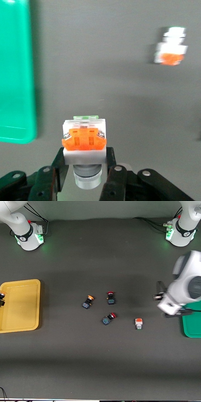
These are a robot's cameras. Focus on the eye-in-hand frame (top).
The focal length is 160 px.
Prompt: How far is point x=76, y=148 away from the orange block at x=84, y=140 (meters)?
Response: The distance is about 0.010 meters.

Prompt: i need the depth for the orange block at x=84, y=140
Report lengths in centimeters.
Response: The orange block at x=84, y=140 sits about 13.7 centimeters away.

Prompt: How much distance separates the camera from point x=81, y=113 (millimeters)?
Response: It's roughly 369 millimeters from the lens.

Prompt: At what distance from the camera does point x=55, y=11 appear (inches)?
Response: That's 11.1 inches.

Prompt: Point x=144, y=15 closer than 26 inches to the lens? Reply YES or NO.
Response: YES

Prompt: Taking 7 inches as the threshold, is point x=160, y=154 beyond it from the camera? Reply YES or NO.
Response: YES

